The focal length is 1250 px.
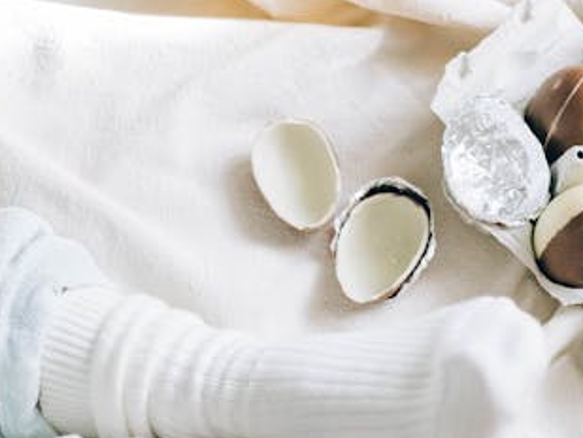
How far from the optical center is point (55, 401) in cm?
62

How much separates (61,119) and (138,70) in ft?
0.19

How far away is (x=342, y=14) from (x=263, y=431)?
34 cm

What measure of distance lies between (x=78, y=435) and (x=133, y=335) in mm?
59

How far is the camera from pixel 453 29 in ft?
2.68

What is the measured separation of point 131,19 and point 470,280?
0.27 metres

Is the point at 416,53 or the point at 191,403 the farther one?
the point at 416,53

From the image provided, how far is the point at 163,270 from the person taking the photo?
0.73m

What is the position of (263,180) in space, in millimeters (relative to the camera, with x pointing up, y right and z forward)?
(24, -17, 764)

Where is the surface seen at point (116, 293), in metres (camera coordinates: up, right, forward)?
(-0.04, -0.09, 0.65)

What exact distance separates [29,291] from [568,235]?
0.29m

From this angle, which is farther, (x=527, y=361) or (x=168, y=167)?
(x=168, y=167)

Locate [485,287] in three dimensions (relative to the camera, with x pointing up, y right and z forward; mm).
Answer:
(-41, 117, 751)

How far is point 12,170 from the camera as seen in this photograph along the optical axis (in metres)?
0.74

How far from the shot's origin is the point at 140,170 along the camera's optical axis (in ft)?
2.52

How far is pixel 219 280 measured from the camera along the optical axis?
73 centimetres

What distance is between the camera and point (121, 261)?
74cm

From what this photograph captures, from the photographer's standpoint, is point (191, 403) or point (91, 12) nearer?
point (191, 403)

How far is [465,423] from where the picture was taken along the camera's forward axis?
0.54 m

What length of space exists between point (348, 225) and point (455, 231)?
2.8 inches

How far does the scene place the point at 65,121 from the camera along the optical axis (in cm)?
78
